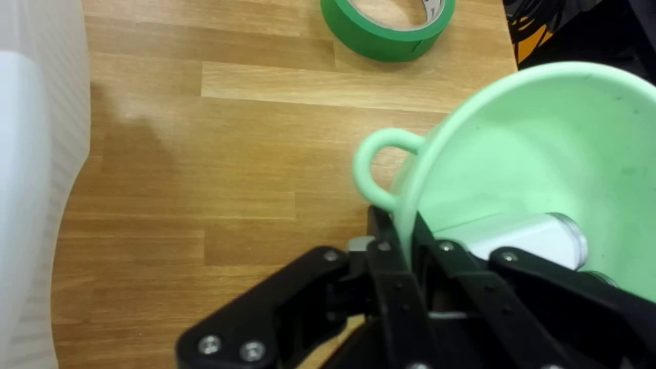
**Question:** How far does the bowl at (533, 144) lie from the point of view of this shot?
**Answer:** 0.19 m, roughly.

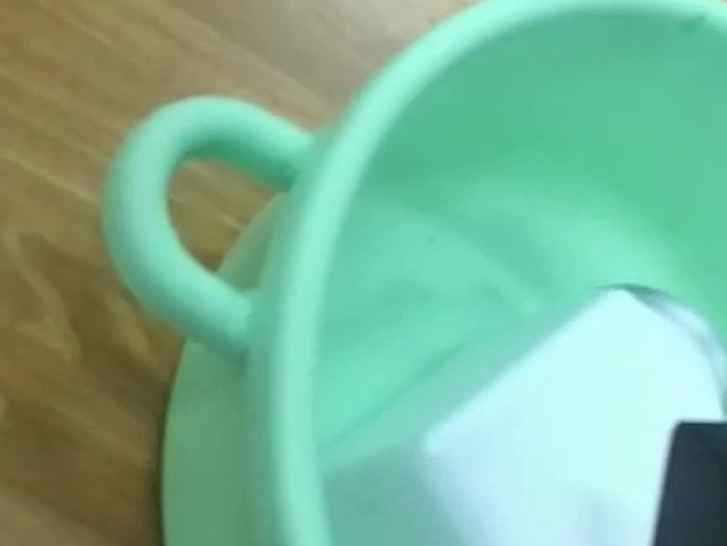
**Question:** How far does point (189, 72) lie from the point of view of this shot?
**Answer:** 0.23 m, roughly.

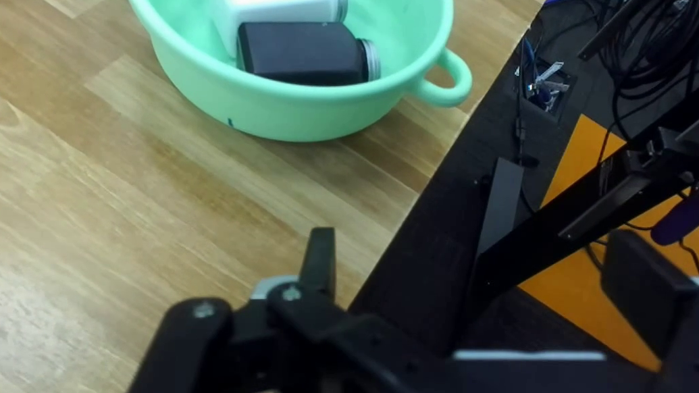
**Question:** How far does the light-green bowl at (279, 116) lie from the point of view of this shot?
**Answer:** 0.22 m, roughly.

